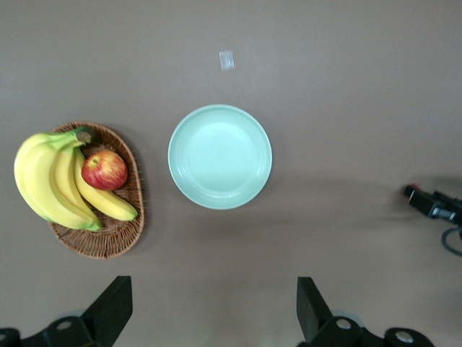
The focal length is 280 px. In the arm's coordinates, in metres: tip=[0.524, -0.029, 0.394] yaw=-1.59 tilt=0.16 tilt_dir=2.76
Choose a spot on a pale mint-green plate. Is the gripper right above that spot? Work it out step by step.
Pale mint-green plate: at (220, 158)
Spot straight below the gripper: (239, 161)
Offset right in the image ≈ -0.037 m
Offset up in the image ≈ 0.006 m
Image right, in the arm's axes = (cos(yaw), sin(yaw)) = (cos(-1.59), sin(-1.59)) = (-0.019, -1.000)
Image up, in the arm's axes = (-sin(yaw), cos(yaw)) = (1.000, -0.019)
Move = offset right · image right + offset up · image up = -0.037 · (-0.019, -1.000) + 0.006 · (1.000, -0.019) = (0.007, 0.037) m
Goal = tip + move = (0.524, -0.029) + (0.007, 0.037) = (0.531, 0.008) m
Distance to move = √(0.007² + 0.037²) = 0.038 m
Lined up (within 0.02 m)? 0.038 ≥ 0.02, so no
